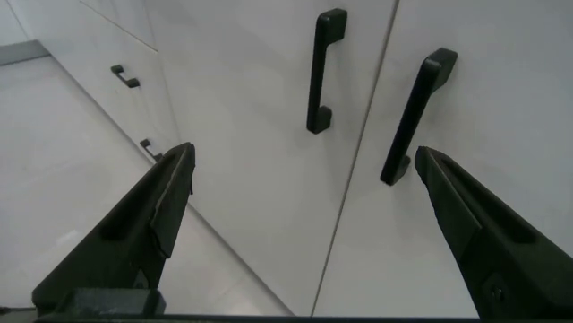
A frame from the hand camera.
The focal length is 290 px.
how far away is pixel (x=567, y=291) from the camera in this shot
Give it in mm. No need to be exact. 61
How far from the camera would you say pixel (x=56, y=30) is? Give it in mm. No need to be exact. 1048
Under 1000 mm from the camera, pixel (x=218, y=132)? Yes
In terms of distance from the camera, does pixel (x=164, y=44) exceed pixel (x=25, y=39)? No
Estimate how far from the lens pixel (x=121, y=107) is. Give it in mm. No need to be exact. 871
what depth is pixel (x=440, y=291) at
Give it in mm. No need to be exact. 278
